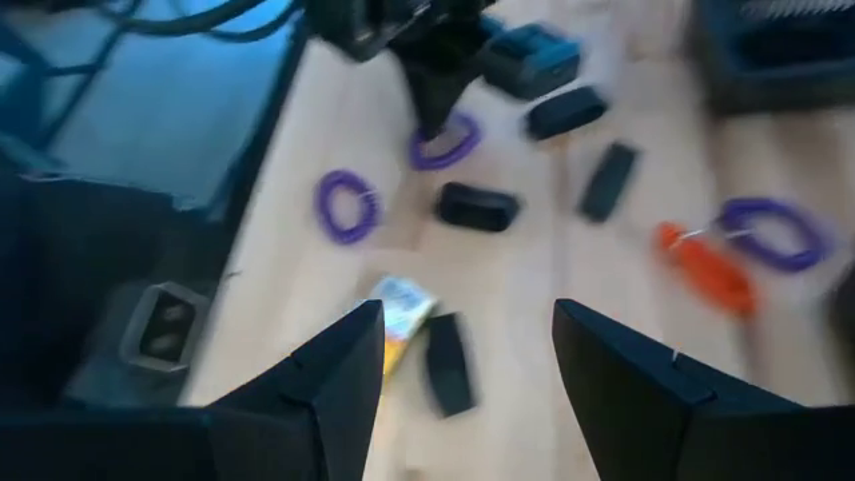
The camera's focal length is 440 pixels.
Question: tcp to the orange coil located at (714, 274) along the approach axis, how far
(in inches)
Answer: About 5.0 in.

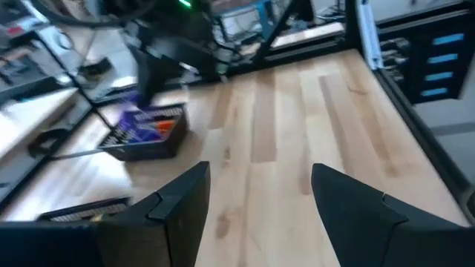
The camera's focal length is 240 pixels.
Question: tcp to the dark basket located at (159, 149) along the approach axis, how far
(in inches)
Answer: About 11.2 in.

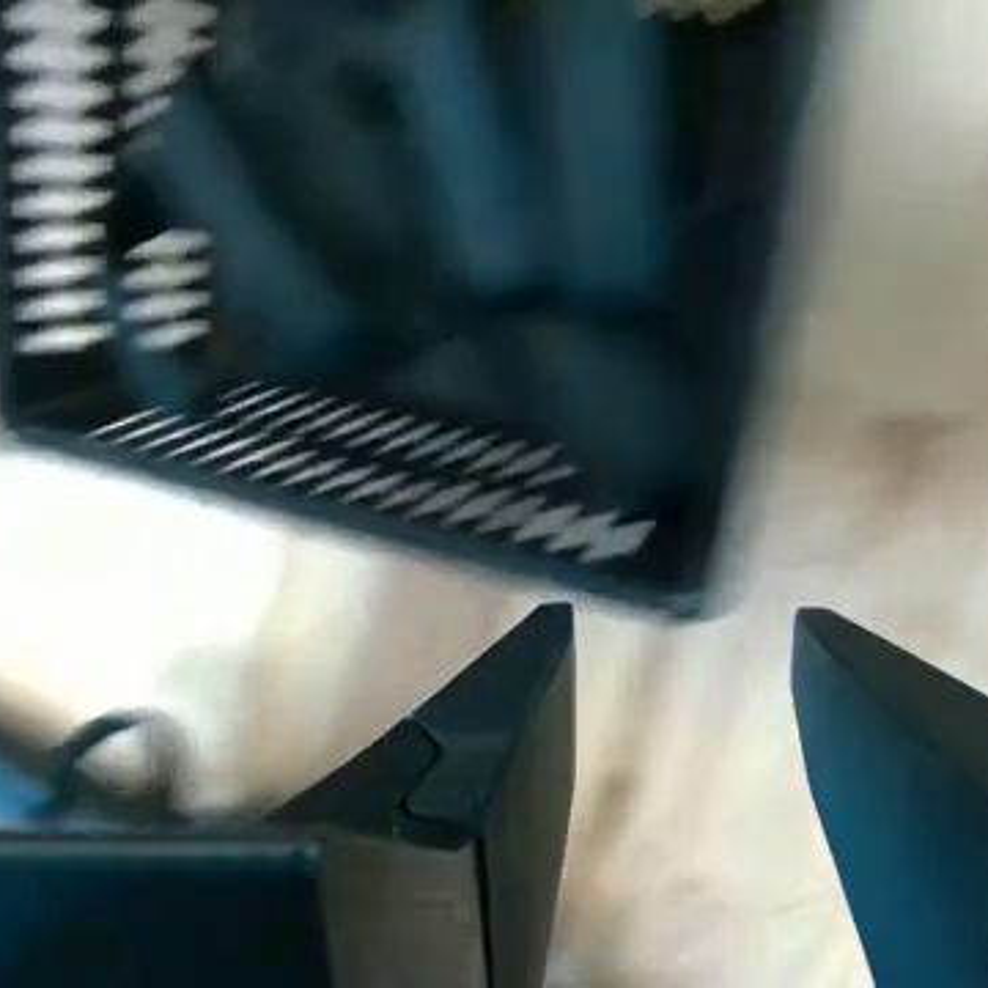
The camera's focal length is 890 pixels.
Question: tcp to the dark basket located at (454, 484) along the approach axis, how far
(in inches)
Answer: About 2.7 in.

